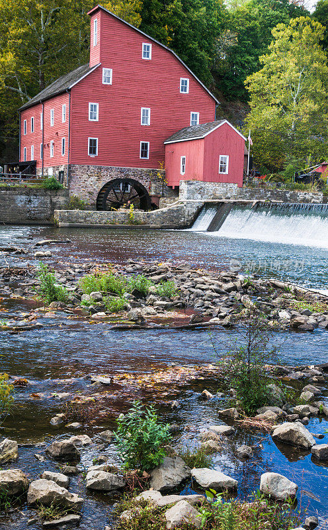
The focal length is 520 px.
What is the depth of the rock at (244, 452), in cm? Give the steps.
Edge pixels: (235, 452), (253, 452)
Real span ≈ 12.9 cm
Apparent span = 253 - 235 = 18 px
Distance from the camera = focal length · real span / apparent span = 520 · 12.9 / 18 = 372.7 cm
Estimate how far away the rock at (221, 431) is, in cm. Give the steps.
Edge pixels: (208, 428), (234, 431)
Real span ≈ 20.4 cm
Apparent span = √((234 - 208)² + (431 - 428)²) = 26 px
Distance from the camera = focal length · real span / apparent span = 520 · 20.4 / 26 = 408.0 cm
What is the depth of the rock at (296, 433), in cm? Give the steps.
Edge pixels: (273, 430), (315, 443)
Real span ≈ 33.1 cm
Apparent span = √((315 - 273)² + (443 - 430)²) = 44 px
Distance from the camera = focal length · real span / apparent span = 520 · 33.1 / 44 = 391.2 cm
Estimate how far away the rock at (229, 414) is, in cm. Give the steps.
Edge pixels: (218, 411), (239, 416)
Real span ≈ 17.9 cm
Apparent span = √((239 - 218)² + (416 - 411)²) = 22 px
Distance from the camera = focal length · real span / apparent span = 520 · 17.9 / 22 = 423.1 cm
